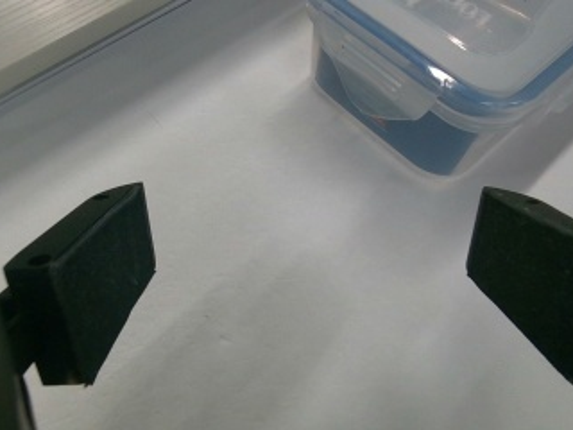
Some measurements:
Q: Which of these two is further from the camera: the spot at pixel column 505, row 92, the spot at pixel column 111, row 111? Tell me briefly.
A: The spot at pixel column 111, row 111.
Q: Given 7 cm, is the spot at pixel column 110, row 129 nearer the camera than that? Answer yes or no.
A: No
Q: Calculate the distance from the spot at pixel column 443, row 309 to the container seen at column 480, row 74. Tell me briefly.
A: Estimated: 7.6 cm.
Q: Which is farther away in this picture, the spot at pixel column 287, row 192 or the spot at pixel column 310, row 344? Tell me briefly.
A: the spot at pixel column 287, row 192
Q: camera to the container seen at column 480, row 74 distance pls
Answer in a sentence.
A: I'd estimate 11.4 cm.
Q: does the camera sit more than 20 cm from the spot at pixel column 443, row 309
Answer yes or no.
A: No
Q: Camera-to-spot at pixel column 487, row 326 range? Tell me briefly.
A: Close to 13.1 cm.
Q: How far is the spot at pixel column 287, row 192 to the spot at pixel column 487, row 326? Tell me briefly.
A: Somewhere around 8.5 cm.
